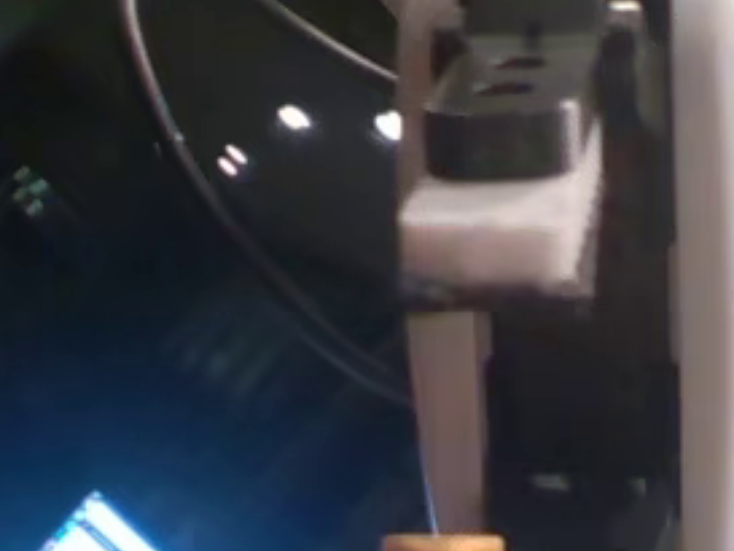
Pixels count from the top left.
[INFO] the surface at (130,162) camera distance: 3.07 m
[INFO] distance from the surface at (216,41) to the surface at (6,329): 0.64 m
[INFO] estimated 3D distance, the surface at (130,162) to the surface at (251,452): 0.60 m
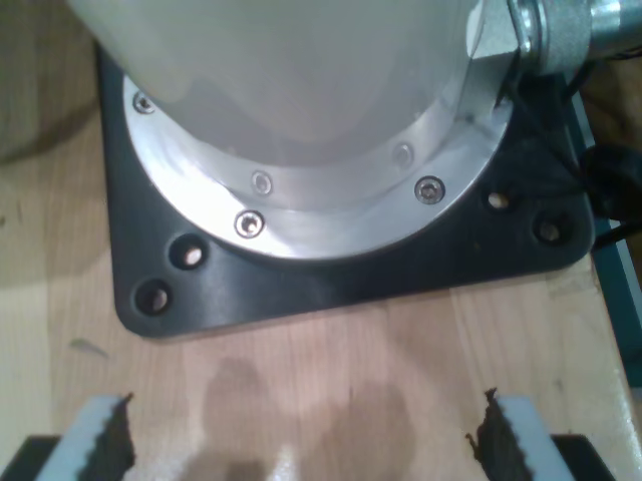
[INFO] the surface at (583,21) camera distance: 0.16 m
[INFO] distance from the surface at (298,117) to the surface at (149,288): 0.09 m
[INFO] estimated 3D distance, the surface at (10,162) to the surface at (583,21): 0.19 m
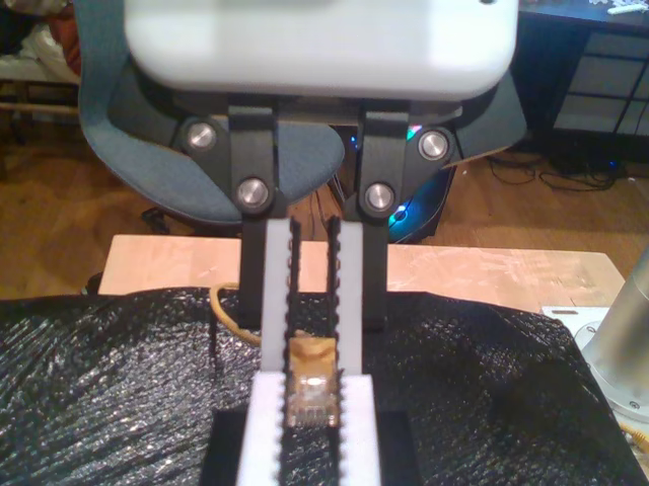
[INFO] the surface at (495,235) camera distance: 2.30 m
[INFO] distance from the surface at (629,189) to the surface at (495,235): 0.81 m
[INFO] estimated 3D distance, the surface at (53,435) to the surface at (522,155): 2.66 m
